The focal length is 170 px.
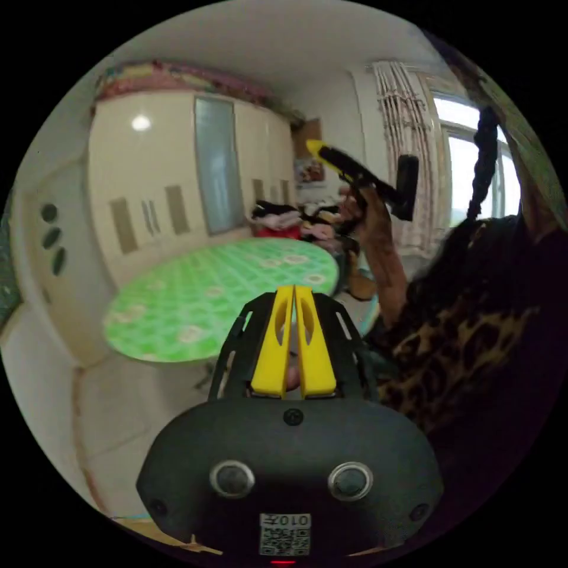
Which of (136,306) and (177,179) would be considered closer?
(136,306)

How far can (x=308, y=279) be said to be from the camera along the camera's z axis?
0.61 metres

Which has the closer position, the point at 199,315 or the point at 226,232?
the point at 199,315

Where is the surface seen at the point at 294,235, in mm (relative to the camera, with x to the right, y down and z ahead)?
(104, -652, 1963)

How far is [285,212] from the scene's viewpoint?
172.3 cm

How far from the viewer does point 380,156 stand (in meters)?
1.47

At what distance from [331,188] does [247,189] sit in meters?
1.30

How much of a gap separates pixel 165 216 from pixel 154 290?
0.89 metres

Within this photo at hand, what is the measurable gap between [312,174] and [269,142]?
85.7 centimetres

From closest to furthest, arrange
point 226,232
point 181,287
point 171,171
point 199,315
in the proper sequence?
point 199,315 < point 181,287 < point 171,171 < point 226,232

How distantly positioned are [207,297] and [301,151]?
108.42 inches

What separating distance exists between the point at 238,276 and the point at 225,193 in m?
1.31

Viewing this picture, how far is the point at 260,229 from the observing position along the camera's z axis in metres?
1.70

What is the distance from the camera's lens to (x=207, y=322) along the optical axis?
1.363 ft

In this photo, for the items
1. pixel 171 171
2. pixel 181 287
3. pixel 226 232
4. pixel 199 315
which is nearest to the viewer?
pixel 199 315

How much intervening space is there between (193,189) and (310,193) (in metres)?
1.83

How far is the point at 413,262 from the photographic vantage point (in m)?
1.70

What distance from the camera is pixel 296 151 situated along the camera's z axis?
212.3 cm

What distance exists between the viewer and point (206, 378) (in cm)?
114.8

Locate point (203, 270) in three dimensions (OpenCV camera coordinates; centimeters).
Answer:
(-42.0, -9.8, 78.2)

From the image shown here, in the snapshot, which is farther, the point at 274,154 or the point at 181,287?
the point at 274,154

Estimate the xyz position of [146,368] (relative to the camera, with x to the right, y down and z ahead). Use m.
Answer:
(-1.352, 0.765, 1.159)

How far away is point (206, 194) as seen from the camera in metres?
1.34
